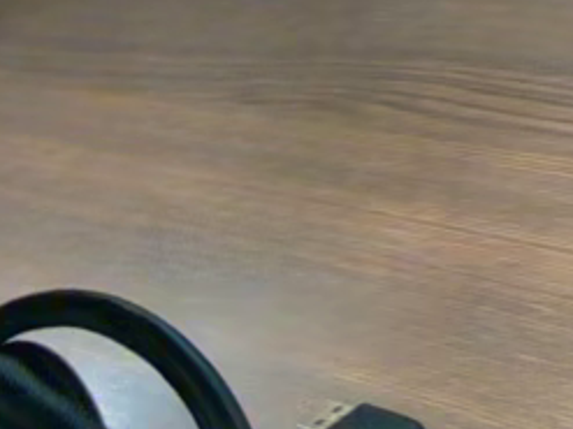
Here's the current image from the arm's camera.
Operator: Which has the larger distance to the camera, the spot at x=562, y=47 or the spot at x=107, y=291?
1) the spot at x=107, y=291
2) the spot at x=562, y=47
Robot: 1) the spot at x=107, y=291
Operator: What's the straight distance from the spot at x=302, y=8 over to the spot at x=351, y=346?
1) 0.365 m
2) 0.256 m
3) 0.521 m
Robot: 2) 0.256 m
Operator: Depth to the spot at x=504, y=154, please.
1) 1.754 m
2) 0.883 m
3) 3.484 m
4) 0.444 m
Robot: 4) 0.444 m
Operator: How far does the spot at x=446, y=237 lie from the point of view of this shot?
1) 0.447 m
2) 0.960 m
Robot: 1) 0.447 m
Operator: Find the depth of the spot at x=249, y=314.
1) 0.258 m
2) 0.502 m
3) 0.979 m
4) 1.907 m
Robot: 2) 0.502 m
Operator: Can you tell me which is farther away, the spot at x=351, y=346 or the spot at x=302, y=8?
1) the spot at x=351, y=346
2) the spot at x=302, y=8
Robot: 2) the spot at x=302, y=8
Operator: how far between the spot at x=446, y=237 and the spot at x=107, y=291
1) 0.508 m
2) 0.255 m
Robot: 2) 0.255 m
